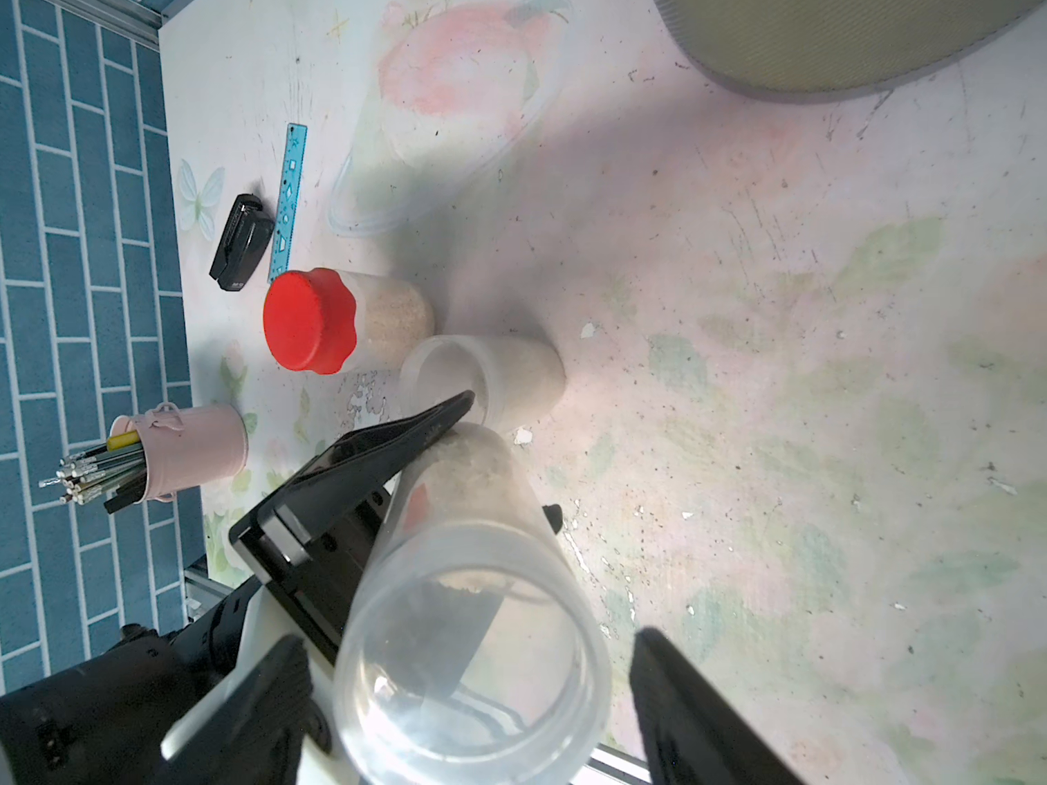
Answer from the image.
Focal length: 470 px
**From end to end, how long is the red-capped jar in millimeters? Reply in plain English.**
Approximately 135 mm.

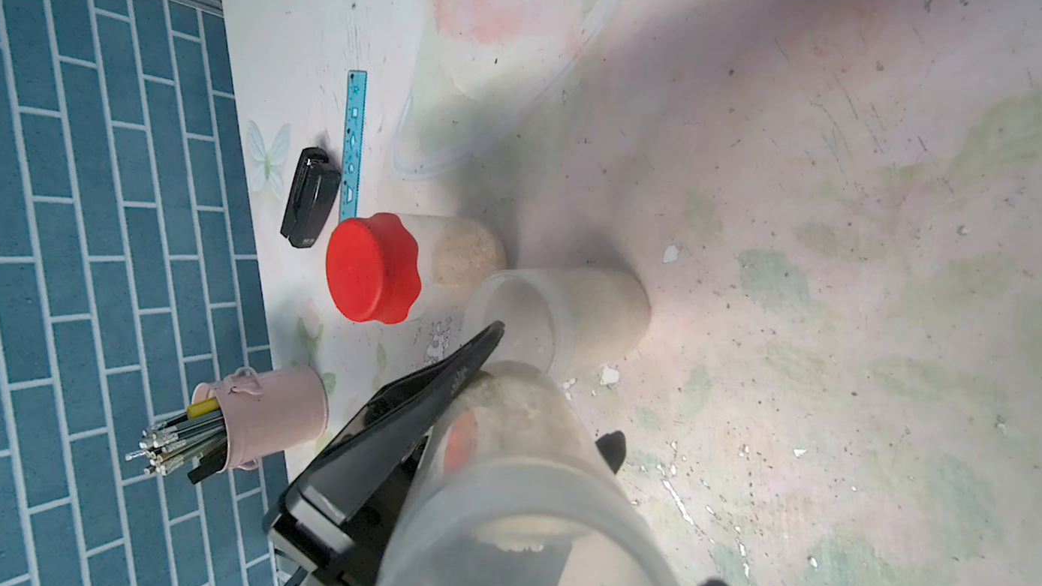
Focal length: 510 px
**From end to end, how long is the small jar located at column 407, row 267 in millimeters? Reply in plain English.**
Approximately 131 mm.

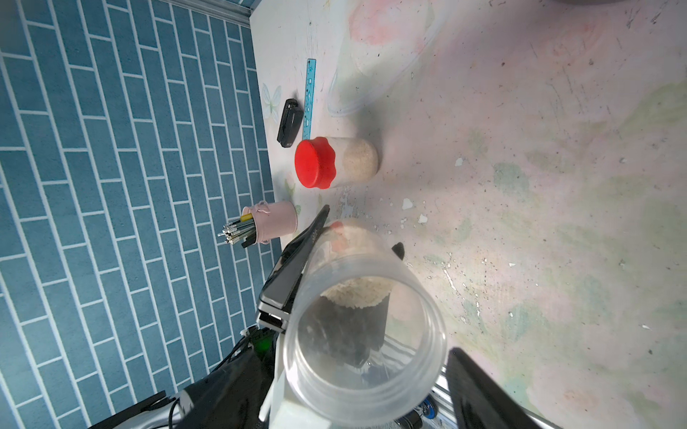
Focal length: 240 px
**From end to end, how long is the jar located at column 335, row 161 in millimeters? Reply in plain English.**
Approximately 137 mm.

